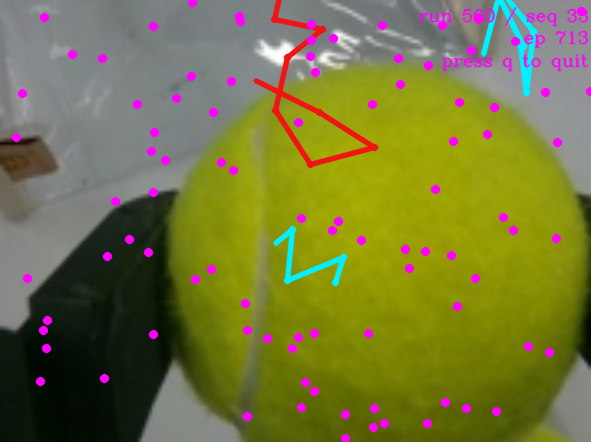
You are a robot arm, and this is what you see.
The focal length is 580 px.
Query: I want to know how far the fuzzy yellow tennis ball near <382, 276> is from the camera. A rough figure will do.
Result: 6 centimetres
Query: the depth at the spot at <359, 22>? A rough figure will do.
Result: 30 centimetres
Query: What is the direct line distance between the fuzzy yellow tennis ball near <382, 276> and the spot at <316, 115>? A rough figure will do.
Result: 2 centimetres
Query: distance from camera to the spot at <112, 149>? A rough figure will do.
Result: 27 centimetres
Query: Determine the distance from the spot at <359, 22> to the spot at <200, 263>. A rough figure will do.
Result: 26 centimetres
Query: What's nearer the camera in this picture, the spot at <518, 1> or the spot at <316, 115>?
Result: the spot at <316, 115>
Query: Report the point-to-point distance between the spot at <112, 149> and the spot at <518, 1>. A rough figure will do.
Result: 23 centimetres
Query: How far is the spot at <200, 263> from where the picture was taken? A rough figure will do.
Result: 7 centimetres
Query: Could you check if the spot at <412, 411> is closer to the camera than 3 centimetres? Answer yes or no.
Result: no
